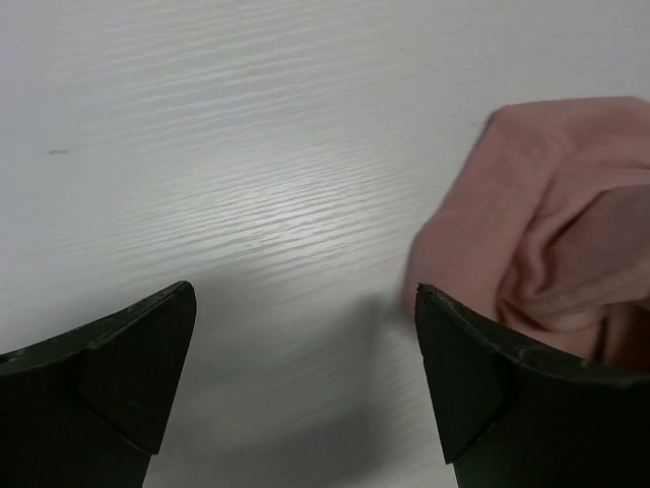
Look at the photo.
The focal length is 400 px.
How far do you reckon pixel x=392, y=119 is from pixel x=506, y=125, in m? A rough figure will do. Just the number.
=> 0.05
Taking depth into account, what's the distance between pixel x=331, y=263 and pixel x=291, y=82, in m? A rough figure will do. Just the number.
=> 0.08
If I'm looking through this camera, how far away is pixel x=392, y=119, in m? A rough figure will do. Just the number.
=> 0.18
